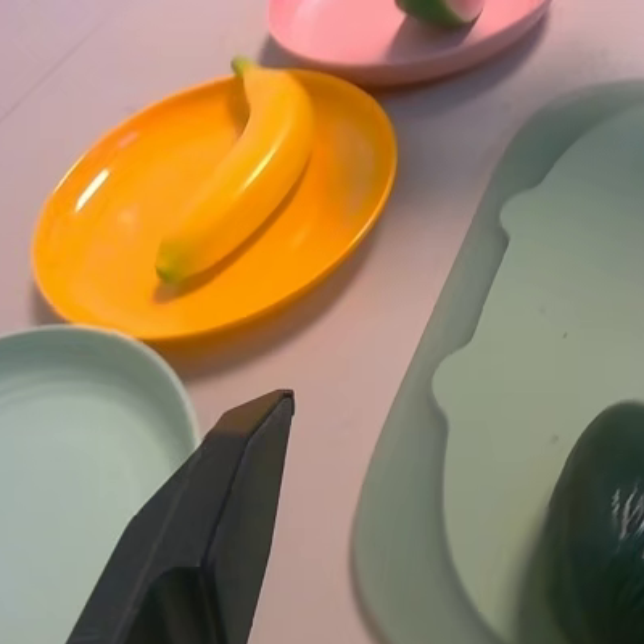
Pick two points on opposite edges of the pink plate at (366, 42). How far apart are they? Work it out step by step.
Real span ≈ 15.1 cm
Edge pixels: (277, 42), (514, 42)
Span in pixels = 514 − 277 = 237 px
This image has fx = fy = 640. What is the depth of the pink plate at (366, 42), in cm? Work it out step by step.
Distance = focal length × real span ÷ span in pixels = 640 × 15.1 ÷ 237 = 40.8 cm
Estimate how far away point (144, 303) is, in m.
0.31
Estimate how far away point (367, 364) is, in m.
0.27
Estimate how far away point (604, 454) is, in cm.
17.3
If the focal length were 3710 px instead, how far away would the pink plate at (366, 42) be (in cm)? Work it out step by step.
Distance = focal length × real span ÷ span in pixels = 3710 × 15.1 ÷ 237 = 236.4 cm
